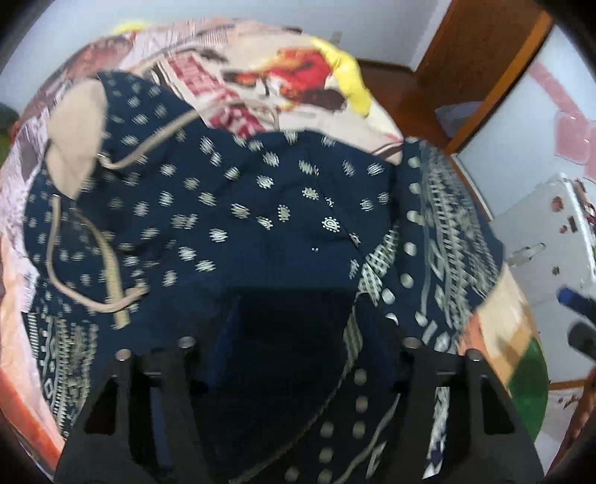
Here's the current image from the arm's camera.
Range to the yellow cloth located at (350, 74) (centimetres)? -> 28.5cm
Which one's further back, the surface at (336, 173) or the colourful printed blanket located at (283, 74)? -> the colourful printed blanket located at (283, 74)
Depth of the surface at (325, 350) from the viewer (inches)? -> 5.1in
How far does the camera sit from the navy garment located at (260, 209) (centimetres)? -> 15.6cm
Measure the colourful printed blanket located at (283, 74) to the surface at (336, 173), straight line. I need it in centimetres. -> 19.6cm
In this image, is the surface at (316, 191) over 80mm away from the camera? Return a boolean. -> true
